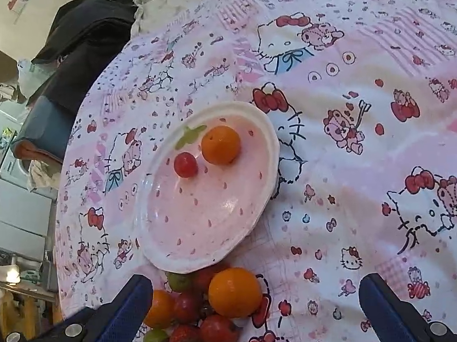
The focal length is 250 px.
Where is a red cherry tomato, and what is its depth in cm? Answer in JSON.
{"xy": [185, 165], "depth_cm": 28.6}
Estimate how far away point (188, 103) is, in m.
0.337
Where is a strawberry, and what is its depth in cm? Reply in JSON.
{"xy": [185, 340], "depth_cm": 19.0}
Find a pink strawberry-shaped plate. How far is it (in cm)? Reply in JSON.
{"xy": [200, 228], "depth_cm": 26.5}
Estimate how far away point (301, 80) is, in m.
0.243
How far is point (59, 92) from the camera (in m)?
0.513
